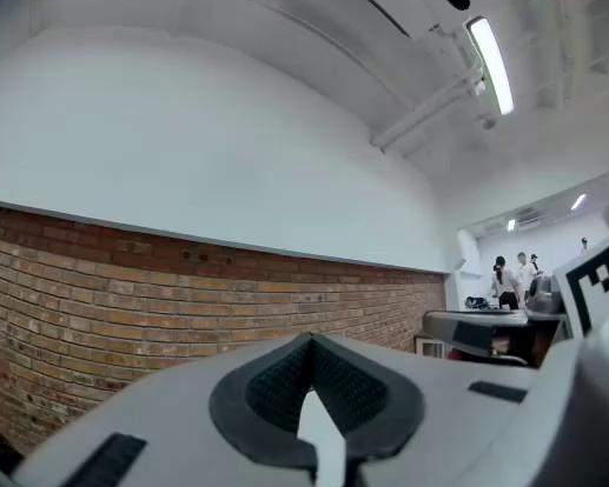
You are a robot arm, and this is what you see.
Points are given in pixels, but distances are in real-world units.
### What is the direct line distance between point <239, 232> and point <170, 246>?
0.33 m

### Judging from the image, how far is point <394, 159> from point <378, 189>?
0.93 m

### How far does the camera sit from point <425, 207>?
2.23 m

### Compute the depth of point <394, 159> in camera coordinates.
2.05 m

